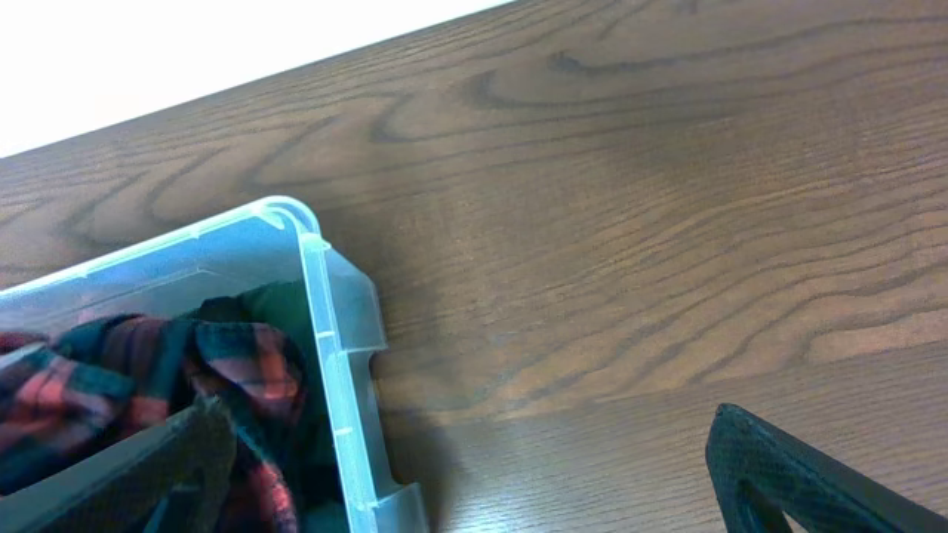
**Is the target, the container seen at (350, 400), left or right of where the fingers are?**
left

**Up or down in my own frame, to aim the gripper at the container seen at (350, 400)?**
down

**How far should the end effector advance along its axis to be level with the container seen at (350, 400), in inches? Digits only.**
5.3

